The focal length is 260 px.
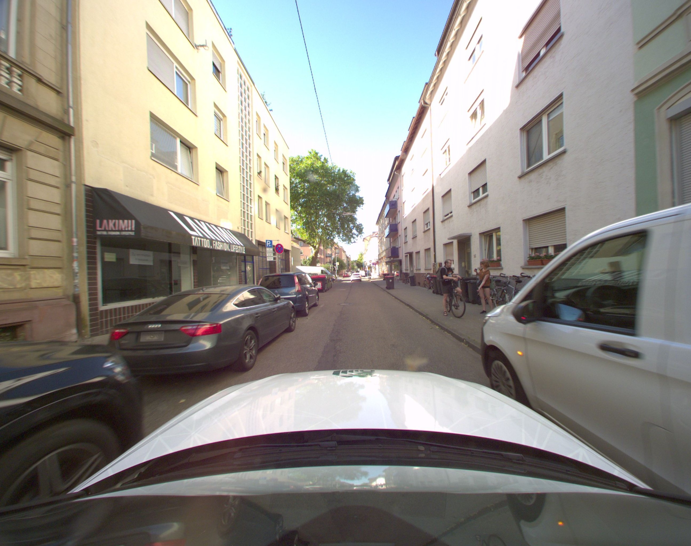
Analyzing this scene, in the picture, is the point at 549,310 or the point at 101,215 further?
the point at 101,215

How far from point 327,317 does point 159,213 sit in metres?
5.95

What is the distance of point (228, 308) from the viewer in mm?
4053

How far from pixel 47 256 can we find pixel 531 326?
8.43 meters

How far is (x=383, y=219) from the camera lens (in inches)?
1867

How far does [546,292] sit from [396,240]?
3191 cm

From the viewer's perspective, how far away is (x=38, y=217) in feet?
17.0

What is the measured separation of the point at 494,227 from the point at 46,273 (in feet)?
40.6

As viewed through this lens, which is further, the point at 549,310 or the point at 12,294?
the point at 12,294

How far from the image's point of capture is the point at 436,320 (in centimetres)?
765

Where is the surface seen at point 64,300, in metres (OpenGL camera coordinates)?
(-6.18, -0.62, -5.58)

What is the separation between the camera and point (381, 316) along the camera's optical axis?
29.1ft

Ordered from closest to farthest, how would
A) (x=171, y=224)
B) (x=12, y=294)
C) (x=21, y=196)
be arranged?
1. (x=12, y=294)
2. (x=21, y=196)
3. (x=171, y=224)

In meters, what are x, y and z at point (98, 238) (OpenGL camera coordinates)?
(-6.24, 0.82, -6.41)

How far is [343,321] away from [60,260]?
6.79m

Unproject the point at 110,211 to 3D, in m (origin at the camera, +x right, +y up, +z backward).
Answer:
(-5.90, 1.45, -6.35)

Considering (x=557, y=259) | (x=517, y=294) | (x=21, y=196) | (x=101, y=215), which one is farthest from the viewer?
(x=101, y=215)

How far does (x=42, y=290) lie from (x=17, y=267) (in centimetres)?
57

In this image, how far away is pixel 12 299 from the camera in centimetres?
480

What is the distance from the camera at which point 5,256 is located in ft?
16.1

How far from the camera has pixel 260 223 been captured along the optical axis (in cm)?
1739

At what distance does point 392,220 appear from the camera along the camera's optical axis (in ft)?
115
